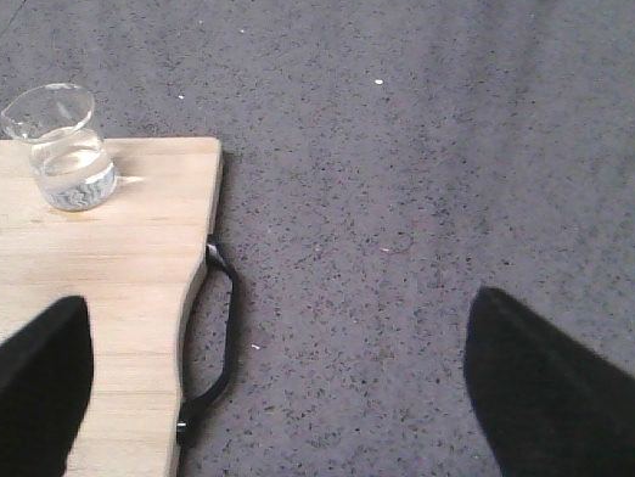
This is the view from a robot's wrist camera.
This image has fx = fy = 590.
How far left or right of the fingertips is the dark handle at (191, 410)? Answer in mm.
Something like 42 mm to the left.
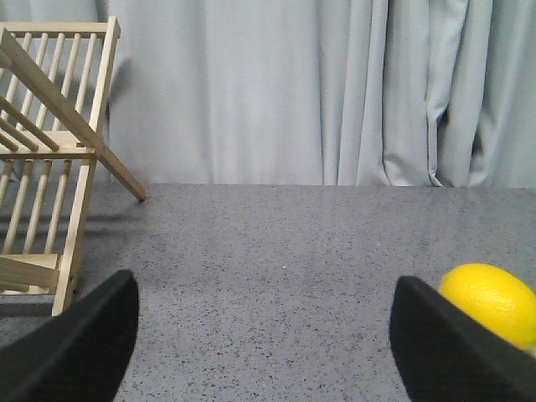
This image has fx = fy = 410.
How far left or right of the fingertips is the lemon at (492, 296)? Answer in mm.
Something like 187 mm to the right.
